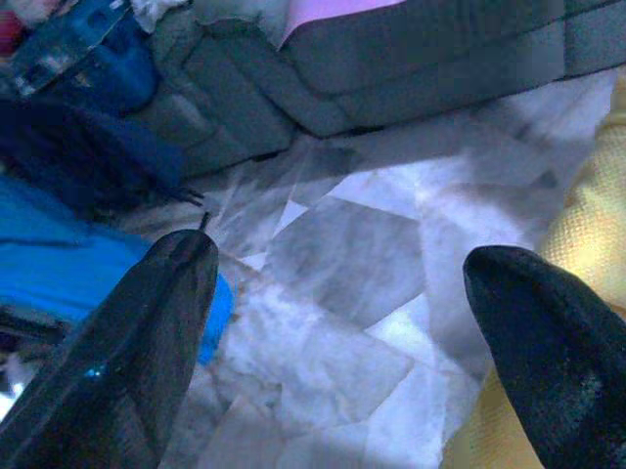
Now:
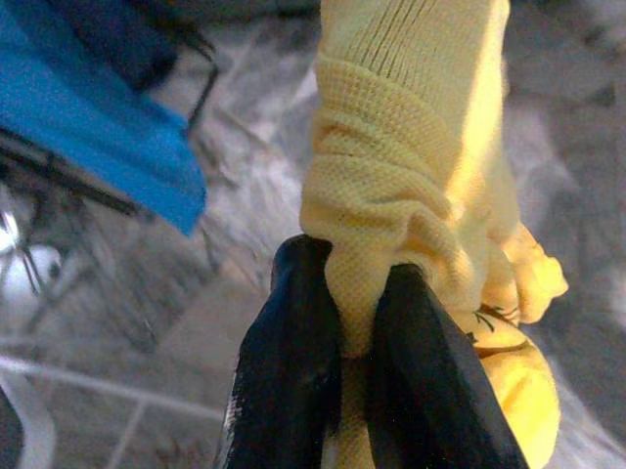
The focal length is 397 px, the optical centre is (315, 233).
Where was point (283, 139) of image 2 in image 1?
[273, 267]
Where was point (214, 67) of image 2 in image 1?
[204, 211]
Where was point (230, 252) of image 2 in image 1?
[235, 386]
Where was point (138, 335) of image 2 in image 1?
out of view
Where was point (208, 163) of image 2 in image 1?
hidden
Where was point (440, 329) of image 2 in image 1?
on the gripper
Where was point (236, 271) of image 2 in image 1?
[243, 405]
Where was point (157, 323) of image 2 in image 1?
out of view
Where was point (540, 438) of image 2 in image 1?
out of view
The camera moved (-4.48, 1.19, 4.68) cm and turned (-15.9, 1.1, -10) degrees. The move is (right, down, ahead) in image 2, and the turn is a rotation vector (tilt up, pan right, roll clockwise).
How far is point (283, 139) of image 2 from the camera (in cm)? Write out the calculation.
Match in image 1: (273, 267)
Lens distortion: small
Corrected for the turn = (273, 267) rotated by (15.9, -1.1, 10) degrees = (269, 148)
Disparity in x = 269 - 283 = -14 px
Pixels from centre = 269 - 315 = -46 px
Depth = (focal length * move right - pixels from centre * move ahead) / disparity = (397 * (-4.48) - (-46) * 4.68) / (-14) = (-1778.56 - (-215.28)) / (-14) = -1563.28 / (-14) = 111.7 cm
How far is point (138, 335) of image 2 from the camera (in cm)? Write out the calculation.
Match in image 1: out of view, so can't triangulate
Estimated depth: about 108.5 cm
